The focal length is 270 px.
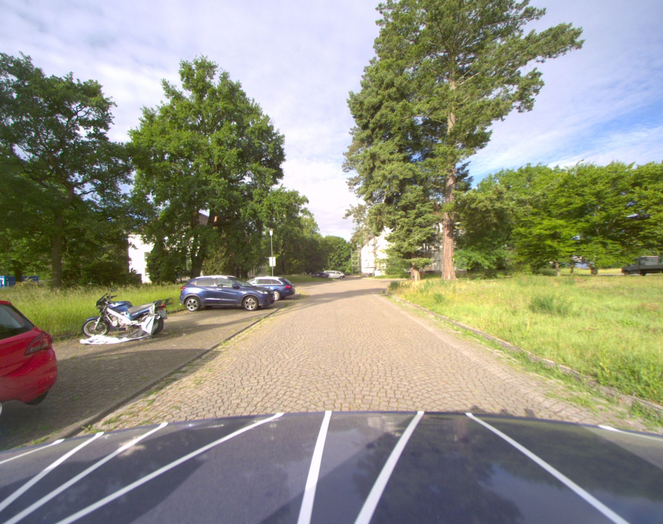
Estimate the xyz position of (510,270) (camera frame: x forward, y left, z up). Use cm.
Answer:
(2777, -1801, -88)

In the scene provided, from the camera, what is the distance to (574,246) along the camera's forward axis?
2906 centimetres

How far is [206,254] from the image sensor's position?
32.8 m

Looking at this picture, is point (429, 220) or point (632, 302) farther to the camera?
point (429, 220)

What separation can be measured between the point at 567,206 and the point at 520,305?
93.4 ft

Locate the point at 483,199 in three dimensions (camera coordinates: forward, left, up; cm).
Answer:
(1690, -919, 374)

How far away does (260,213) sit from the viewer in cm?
3141

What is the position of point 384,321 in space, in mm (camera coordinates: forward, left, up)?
(9070, -1767, -2002)

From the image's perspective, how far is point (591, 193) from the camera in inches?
961

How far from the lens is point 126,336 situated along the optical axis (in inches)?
270

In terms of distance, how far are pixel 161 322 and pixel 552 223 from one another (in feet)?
104

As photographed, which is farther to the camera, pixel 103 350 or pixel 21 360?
pixel 103 350

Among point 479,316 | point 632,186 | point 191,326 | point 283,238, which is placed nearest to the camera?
point 479,316

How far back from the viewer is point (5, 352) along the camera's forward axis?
2.82m

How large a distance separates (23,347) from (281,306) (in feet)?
37.8

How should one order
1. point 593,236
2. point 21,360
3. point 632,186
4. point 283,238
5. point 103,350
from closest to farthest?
point 21,360
point 103,350
point 632,186
point 593,236
point 283,238

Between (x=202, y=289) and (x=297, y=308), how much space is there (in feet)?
14.4

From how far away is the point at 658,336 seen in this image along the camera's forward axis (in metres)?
5.15

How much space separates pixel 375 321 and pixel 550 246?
102 ft

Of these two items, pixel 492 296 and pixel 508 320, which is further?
pixel 492 296

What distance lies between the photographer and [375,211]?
23.8 meters

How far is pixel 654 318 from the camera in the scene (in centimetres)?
705

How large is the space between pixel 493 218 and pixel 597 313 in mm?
12530
